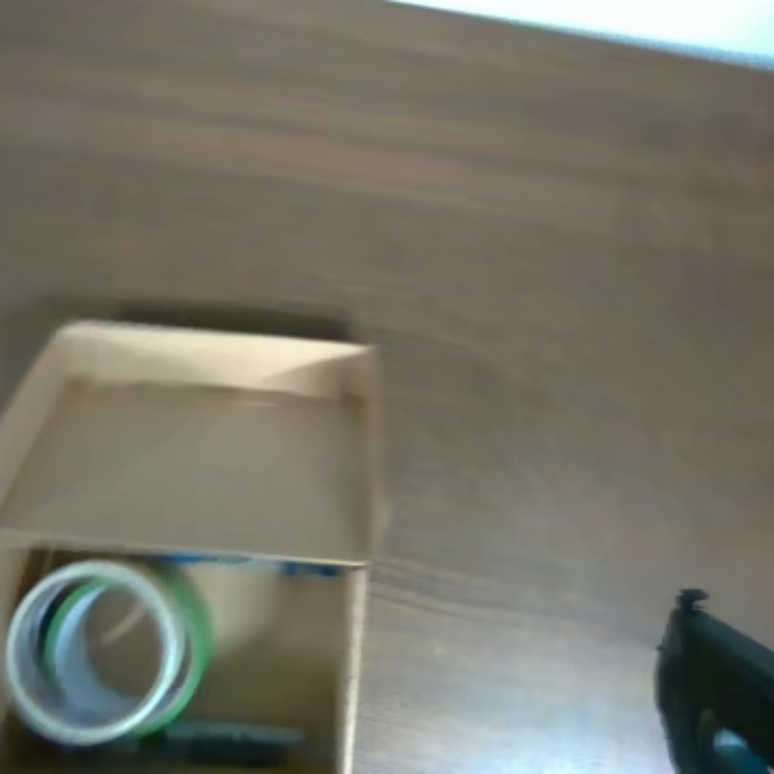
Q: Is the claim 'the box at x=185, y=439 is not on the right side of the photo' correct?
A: Yes
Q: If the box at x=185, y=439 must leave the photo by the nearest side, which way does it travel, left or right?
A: Left
